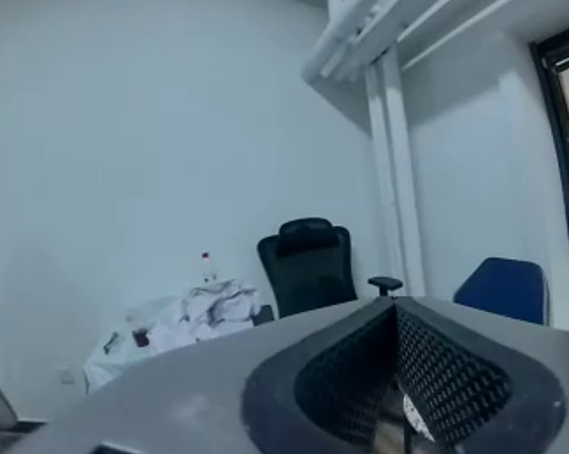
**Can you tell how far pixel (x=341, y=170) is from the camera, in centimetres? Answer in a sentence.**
Pixel (x=341, y=170) has a depth from the camera of 164.0 centimetres.

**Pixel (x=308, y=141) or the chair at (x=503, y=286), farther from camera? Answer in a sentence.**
Of the pair pixel (x=308, y=141) and the chair at (x=503, y=286), the one farther out is pixel (x=308, y=141).

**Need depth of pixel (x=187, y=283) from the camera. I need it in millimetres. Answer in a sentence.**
Measured from the camera, pixel (x=187, y=283) is 1450 millimetres away.

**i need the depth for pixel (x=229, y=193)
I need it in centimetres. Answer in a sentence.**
The camera sees pixel (x=229, y=193) at a depth of 148.8 centimetres.

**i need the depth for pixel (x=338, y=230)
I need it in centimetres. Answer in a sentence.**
The range from the camera to pixel (x=338, y=230) is 153.7 centimetres.

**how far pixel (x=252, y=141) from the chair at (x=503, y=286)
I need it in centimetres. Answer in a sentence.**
From pixel (x=252, y=141) to the chair at (x=503, y=286) it is 142.1 centimetres.

